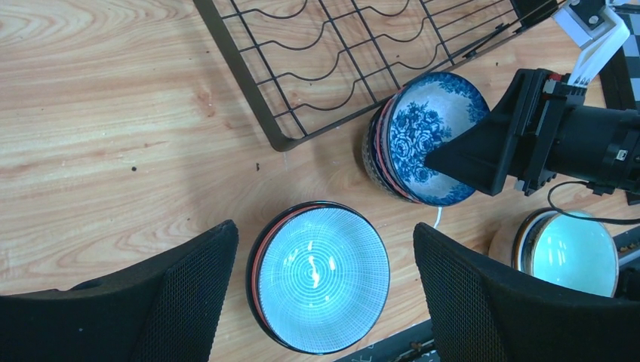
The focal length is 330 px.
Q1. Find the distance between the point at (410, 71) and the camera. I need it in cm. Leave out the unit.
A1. 40.4

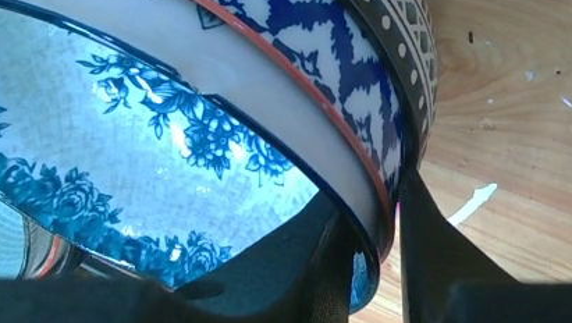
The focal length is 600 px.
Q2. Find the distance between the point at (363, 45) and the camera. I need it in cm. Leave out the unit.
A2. 12.1

